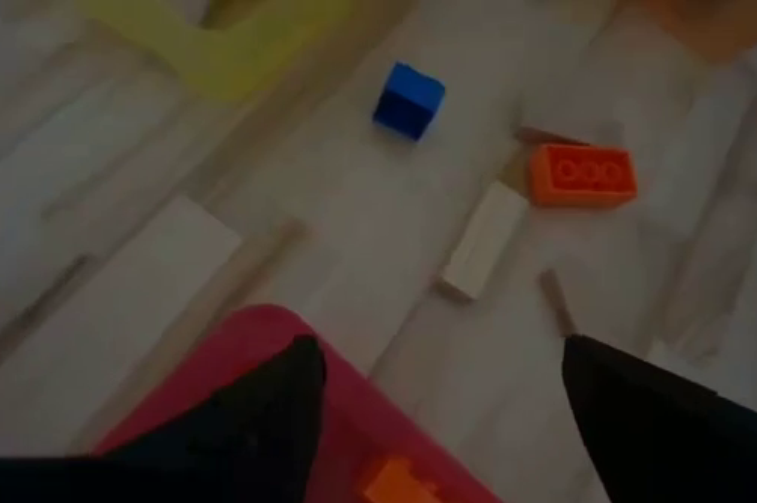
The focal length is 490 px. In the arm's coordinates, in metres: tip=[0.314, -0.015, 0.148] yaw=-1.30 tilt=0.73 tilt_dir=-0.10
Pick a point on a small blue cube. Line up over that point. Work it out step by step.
Small blue cube: pixel (409, 100)
Spot straight below the gripper: (335, 403)
Error right in the image: about 0.027 m
Error up in the image: about 0.158 m
Image right, in the arm's axes = (cos(yaw), sin(yaw)) = (cos(-1.30), sin(-1.30)) = (0.267, -0.964)
Image up, in the arm's axes = (-sin(yaw), cos(yaw)) = (0.964, 0.267)
Move = error right * image right + error up * image up = 0.027 * (0.267, -0.964) + 0.158 * (0.964, 0.267) = (0.160, 0.016) m
Target = tip + move = (0.314, -0.015) + (0.160, 0.016) = (0.474, 0.001) m
Length of the move = sqrt(0.160^2 + 0.016^2) = 0.161 m
Lined up before moving (within 0.02 m)? 0.161 >= 0.02, so no
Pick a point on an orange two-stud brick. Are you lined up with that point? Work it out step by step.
Orange two-stud brick: pixel (581, 173)
Spot straight below the gripper: (335, 403)
Error right in the image: about 0.139 m
Error up in the image: about 0.136 m
Image right, in the arm's axes = (cos(yaw), sin(yaw)) = (cos(-1.30), sin(-1.30)) = (0.267, -0.964)
Image up, in the arm's axes = (-sin(yaw), cos(yaw)) = (0.964, 0.267)
Move = error right * image right + error up * image up = 0.139 * (0.267, -0.964) + 0.136 * (0.964, 0.267) = (0.168, -0.098) m
Target = tip + move = (0.314, -0.015) + (0.168, -0.098) = (0.482, -0.113) m
Length of the move = sqrt(0.168^2 + (-0.098)^2) = 0.194 m
Lined up (within 0.02 m)? 0.194 >= 0.02, so no
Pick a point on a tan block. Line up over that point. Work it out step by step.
Tan block: pixel (483, 241)
Spot straight below the gripper: (335, 403)
Error right in the image: about 0.078 m
Error up in the image: about 0.089 m
Image right, in the arm's axes = (cos(yaw), sin(yaw)) = (cos(-1.30), sin(-1.30)) = (0.267, -0.964)
Image up, in the arm's axes = (-sin(yaw), cos(yaw)) = (0.964, 0.267)
Move = error right * image right + error up * image up = 0.078 * (0.267, -0.964) + 0.089 * (0.964, 0.267) = (0.107, -0.051) m
Target = tip + move = (0.314, -0.015) + (0.107, -0.051) = (0.421, -0.066) m
Length of the move = sqrt(0.107^2 + (-0.051)^2) = 0.119 m
Lined up before moving (within 0.02 m)? 0.119 >= 0.02, so no
